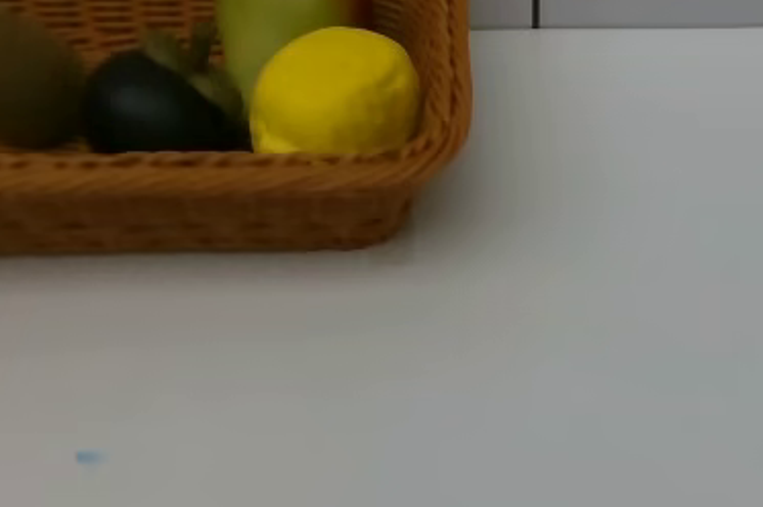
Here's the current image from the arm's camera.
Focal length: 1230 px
Q1. How far is the lemon from me, looking through this camera?
1: 23.6 cm 2: 50.7 cm
A1. 2: 50.7 cm

Q2. To pick up the lemon, how wide is it across?
1: 12.3 cm 2: 6.7 cm 3: 22.3 cm 4: 3.7 cm
A2. 2: 6.7 cm

